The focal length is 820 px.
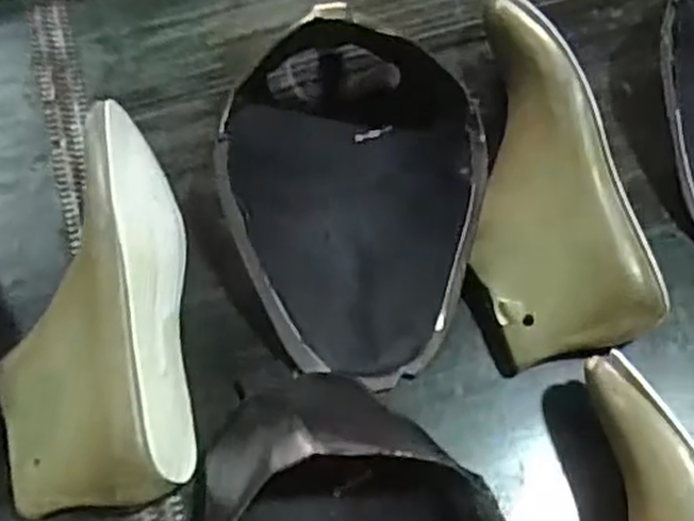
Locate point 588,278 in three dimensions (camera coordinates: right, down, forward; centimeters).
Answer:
(16.7, 1.3, 56.2)

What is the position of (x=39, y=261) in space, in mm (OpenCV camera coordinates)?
(-236, 1, 641)

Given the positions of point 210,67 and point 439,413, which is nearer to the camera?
point 439,413

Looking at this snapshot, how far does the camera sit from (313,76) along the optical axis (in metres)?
0.713

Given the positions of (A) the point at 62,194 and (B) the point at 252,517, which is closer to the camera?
(B) the point at 252,517

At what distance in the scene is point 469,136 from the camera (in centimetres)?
57.9

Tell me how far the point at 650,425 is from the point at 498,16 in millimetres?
330

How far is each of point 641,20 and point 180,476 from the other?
537 millimetres

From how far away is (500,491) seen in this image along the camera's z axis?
0.575 metres

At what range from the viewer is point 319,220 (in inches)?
24.94

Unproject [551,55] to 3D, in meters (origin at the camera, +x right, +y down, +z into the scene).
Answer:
(0.148, -0.147, 0.590)

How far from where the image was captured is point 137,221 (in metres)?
0.559

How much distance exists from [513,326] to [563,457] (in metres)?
0.098

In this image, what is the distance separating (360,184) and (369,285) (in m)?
0.084

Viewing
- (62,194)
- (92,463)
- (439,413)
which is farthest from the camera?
(62,194)

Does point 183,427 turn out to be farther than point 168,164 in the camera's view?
No

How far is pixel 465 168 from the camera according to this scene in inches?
23.27

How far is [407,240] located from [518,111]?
0.419 feet

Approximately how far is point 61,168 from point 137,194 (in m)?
0.139

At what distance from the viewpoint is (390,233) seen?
614 mm

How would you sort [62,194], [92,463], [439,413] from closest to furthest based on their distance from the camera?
[92,463], [439,413], [62,194]

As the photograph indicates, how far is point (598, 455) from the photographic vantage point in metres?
0.558

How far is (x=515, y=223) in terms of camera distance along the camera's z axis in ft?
1.902
